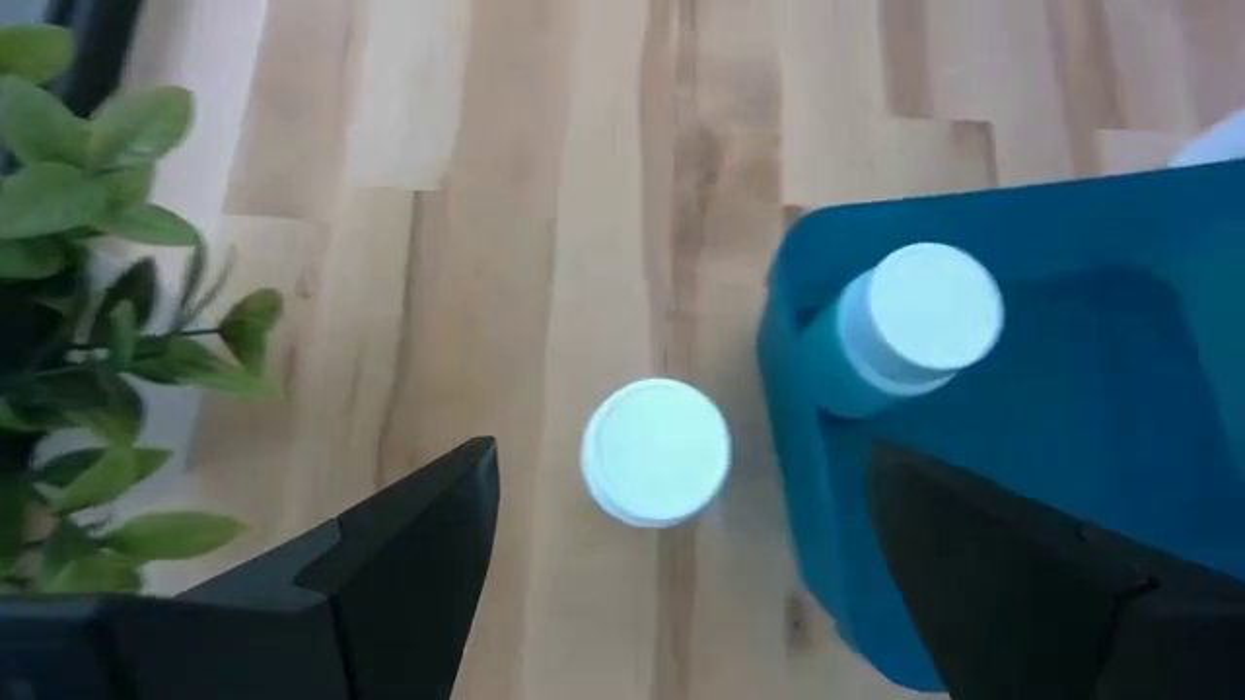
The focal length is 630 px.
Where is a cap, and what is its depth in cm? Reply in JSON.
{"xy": [654, 459], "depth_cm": 15.5}
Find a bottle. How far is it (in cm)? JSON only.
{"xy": [909, 327], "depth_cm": 16.3}
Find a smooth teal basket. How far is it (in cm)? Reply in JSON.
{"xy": [1096, 415], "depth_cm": 23.3}
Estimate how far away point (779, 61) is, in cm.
26.5
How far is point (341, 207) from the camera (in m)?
0.24
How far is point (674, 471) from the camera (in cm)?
15.5
